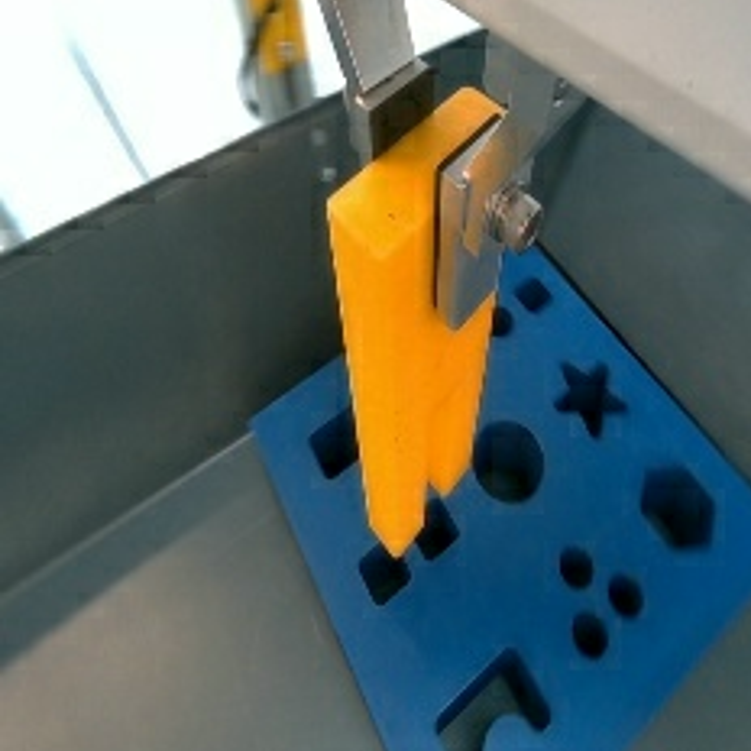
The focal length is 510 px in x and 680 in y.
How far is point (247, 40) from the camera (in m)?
0.331
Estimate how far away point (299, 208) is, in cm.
33.6
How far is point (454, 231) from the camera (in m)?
0.129
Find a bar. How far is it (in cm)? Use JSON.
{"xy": [406, 318], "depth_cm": 14.7}
